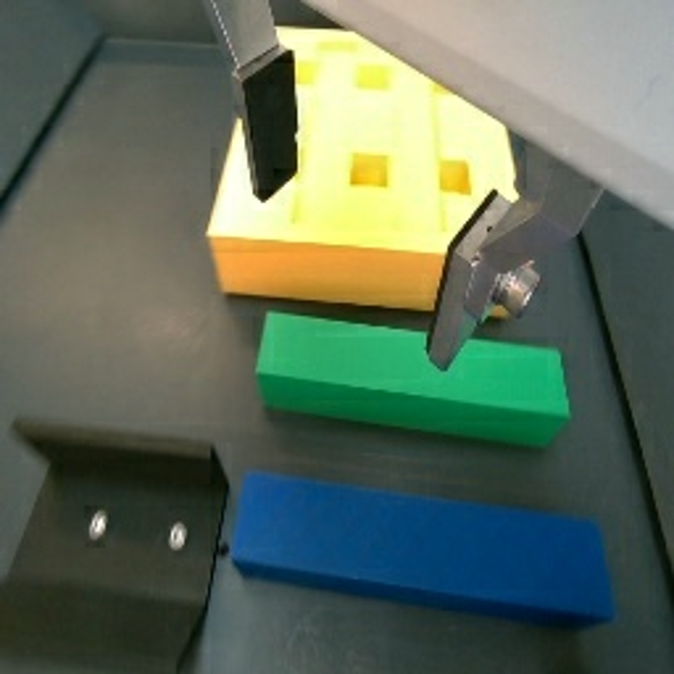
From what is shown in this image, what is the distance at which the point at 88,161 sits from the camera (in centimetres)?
40.7

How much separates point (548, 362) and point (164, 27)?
507mm

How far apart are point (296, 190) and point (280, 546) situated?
0.20 m

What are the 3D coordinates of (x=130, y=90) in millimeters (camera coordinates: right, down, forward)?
(-226, -209, 462)

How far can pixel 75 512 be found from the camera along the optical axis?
25.4cm

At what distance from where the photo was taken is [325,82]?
0.38 m

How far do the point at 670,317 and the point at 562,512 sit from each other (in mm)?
132

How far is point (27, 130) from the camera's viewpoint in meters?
0.41

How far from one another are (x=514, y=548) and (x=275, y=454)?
151 millimetres

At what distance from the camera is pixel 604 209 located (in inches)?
13.75

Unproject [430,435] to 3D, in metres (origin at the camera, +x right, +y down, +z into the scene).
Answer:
(0.070, 0.052, 0.285)

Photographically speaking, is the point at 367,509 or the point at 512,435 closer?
the point at 367,509

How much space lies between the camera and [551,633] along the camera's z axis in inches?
9.19

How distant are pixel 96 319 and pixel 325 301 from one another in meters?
0.18

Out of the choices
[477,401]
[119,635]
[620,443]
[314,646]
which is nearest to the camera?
[119,635]

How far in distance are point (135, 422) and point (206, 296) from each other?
9.3 centimetres

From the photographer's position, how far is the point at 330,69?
0.39 meters

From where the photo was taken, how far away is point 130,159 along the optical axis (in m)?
0.41

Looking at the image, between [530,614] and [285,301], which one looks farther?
[285,301]

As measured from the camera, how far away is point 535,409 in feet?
0.83

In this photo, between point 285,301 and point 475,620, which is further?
point 285,301

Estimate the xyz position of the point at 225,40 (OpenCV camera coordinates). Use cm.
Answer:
(-3.5, -7.5, 13.9)

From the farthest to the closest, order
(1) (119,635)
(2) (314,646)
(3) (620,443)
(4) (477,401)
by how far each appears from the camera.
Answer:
(3) (620,443) → (4) (477,401) → (2) (314,646) → (1) (119,635)
